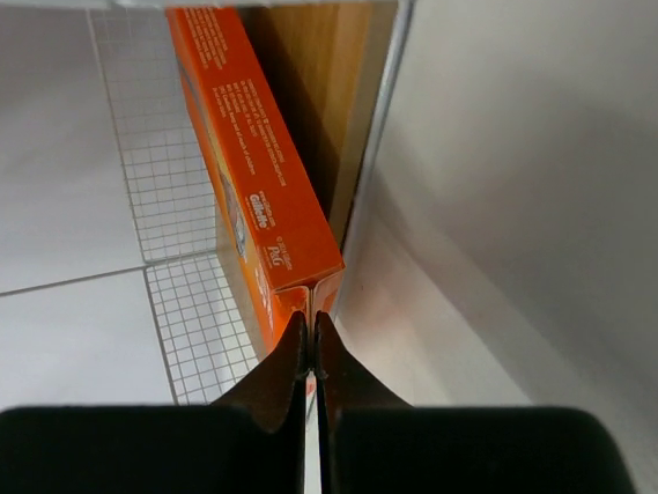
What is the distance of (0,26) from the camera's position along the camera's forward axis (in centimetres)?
31.8

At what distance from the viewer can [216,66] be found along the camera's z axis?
6.85 inches

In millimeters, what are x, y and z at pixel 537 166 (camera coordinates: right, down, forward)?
(49, -19, 107)

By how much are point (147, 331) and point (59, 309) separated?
0.388ft

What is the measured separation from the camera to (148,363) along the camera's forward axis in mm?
644

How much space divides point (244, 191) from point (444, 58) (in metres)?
0.07

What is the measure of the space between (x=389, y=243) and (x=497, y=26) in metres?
0.08

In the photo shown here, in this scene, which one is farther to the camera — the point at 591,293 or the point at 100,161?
the point at 100,161

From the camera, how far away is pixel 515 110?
0.11m

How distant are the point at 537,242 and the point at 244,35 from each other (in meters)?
0.14

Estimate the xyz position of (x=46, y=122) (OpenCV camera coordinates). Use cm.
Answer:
(-23.7, -10.5, 37.3)

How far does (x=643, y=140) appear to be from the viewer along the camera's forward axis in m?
0.09

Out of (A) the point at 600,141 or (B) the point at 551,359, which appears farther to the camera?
(B) the point at 551,359

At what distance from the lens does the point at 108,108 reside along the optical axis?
1.270 feet

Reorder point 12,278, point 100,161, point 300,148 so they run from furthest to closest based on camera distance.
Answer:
1. point 12,278
2. point 100,161
3. point 300,148

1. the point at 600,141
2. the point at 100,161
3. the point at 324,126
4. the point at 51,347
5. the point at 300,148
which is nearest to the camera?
the point at 600,141

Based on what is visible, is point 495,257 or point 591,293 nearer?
point 591,293

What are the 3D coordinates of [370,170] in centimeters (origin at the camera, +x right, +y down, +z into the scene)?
(1.6, -2.9, 17.2)

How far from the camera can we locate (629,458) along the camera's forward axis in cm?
10.0

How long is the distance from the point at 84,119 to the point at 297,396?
0.39 metres

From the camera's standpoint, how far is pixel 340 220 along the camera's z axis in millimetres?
186

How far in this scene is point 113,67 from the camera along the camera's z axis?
0.37m

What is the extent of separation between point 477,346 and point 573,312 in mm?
38
